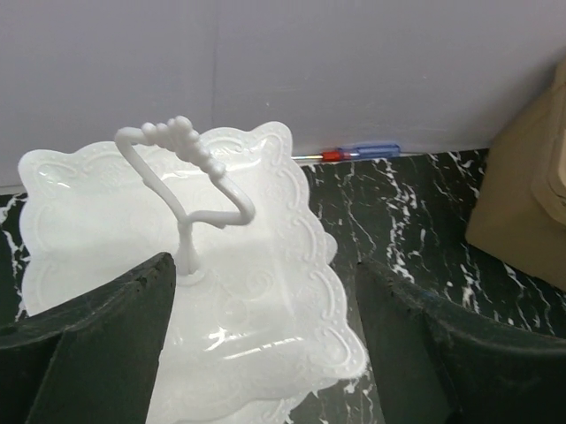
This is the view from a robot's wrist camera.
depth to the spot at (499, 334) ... 75 mm
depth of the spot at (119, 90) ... 381 mm
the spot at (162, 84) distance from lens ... 390 mm
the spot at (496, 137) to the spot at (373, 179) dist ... 216 mm
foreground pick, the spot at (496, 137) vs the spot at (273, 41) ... the spot at (273, 41)
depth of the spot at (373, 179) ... 550 mm
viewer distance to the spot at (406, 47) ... 417 mm
